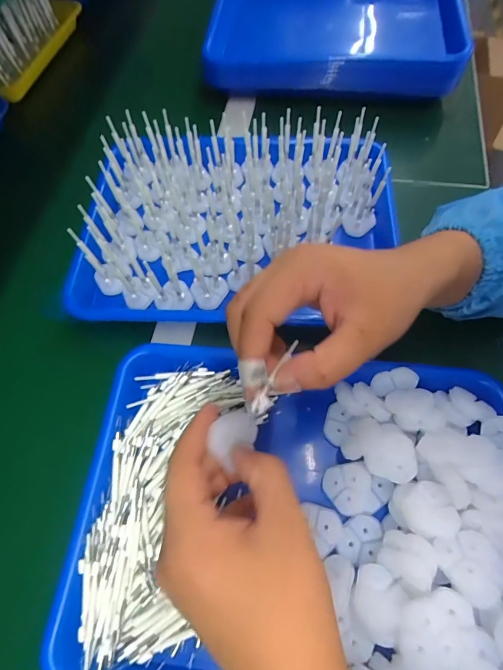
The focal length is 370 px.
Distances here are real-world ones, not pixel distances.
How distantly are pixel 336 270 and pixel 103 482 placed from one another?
239 millimetres

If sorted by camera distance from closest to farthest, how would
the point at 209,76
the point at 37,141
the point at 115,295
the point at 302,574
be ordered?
1. the point at 302,574
2. the point at 115,295
3. the point at 209,76
4. the point at 37,141

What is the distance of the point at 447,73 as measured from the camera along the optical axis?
458 mm

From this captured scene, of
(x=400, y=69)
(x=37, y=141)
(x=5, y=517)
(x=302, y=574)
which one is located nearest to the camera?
(x=302, y=574)

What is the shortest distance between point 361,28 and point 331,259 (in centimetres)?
54.5

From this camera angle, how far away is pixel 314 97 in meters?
0.509

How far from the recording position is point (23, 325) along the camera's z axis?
723 millimetres

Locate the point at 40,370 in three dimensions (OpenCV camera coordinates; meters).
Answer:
(-0.427, 0.071, 0.752)

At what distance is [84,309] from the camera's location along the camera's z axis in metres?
0.355

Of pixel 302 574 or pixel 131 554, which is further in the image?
pixel 131 554

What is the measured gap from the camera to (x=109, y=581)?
26.5cm

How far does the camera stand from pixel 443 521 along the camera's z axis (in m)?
0.258

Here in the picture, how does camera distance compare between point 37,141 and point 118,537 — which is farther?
point 37,141

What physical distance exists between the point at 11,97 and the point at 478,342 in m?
0.674

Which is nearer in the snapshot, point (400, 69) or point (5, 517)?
point (400, 69)

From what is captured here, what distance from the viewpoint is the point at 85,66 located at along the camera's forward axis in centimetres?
63.4

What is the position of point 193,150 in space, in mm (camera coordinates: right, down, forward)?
(-63, -201, 405)

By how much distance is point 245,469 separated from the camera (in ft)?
0.695

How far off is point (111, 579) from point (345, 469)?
18.9cm

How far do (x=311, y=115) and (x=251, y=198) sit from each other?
22.5cm

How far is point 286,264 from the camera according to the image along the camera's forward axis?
210mm

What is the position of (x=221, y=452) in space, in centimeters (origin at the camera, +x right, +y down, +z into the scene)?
(-1.9, 7.3, 23.2)

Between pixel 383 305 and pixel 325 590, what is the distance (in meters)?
0.154
